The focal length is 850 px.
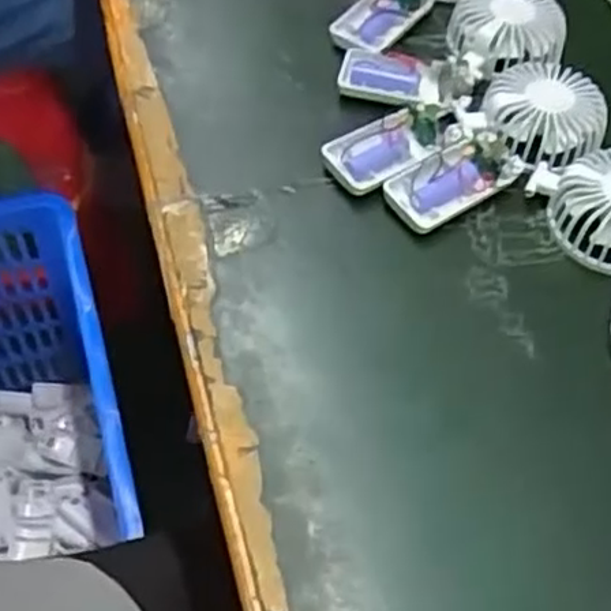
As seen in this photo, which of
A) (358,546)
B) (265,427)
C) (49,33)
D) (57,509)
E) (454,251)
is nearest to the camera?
(358,546)

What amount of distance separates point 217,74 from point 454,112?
17.2 centimetres

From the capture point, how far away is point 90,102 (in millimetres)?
966

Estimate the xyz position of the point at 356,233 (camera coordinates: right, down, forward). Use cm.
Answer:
(3.4, -4.6, 55.4)

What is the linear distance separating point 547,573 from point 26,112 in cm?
80.6

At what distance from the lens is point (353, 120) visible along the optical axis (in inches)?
23.39

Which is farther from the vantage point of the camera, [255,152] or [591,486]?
[255,152]

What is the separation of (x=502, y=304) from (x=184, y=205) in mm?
213

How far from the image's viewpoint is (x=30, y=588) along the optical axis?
52.3 cm

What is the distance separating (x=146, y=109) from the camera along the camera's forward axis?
607mm

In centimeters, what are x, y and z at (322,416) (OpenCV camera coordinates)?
(1.0, 6.2, 46.9)

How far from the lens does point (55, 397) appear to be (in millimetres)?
1142

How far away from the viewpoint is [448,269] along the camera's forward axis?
529 millimetres

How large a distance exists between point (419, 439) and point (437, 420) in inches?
0.63

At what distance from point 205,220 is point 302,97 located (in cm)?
13.0

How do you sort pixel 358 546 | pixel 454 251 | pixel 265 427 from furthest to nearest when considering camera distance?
pixel 454 251 > pixel 265 427 > pixel 358 546

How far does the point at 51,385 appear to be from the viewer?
116.3 centimetres

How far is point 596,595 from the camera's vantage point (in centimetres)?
41.1

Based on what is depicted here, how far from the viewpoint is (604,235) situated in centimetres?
52.5

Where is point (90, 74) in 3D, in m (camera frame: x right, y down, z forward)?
(-0.223, -0.240, 0.924)

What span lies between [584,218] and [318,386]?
0.668 feet

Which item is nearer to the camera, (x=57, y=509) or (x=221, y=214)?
(x=221, y=214)

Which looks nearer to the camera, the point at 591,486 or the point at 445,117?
the point at 591,486
